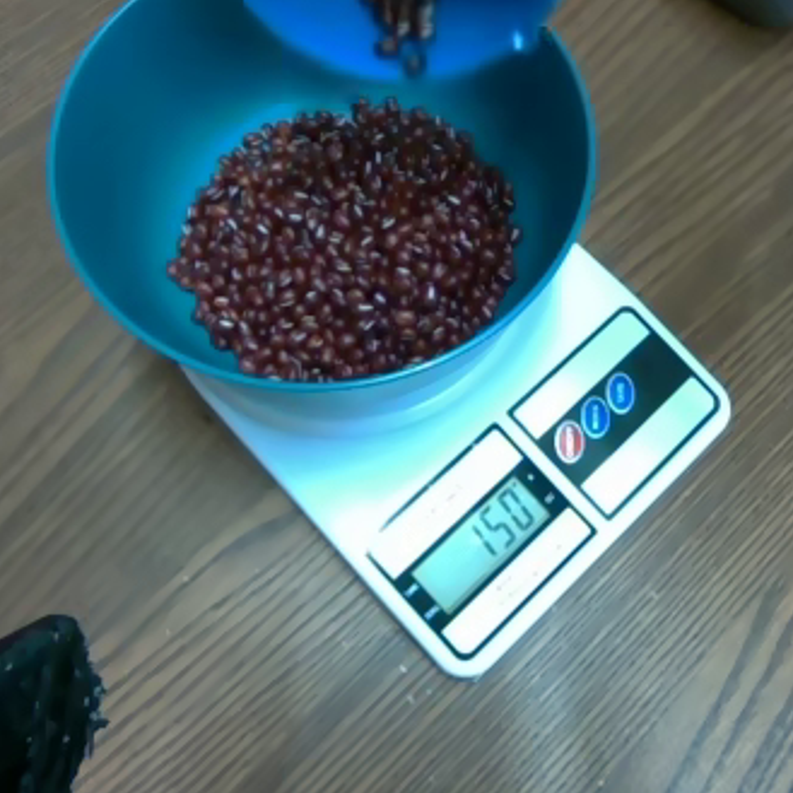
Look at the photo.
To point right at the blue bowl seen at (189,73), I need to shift 4.1 inches left and 2.0 inches up.
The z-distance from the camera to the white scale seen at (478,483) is 11.5 inches.
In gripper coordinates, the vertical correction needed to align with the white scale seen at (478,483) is 3.5 inches down.
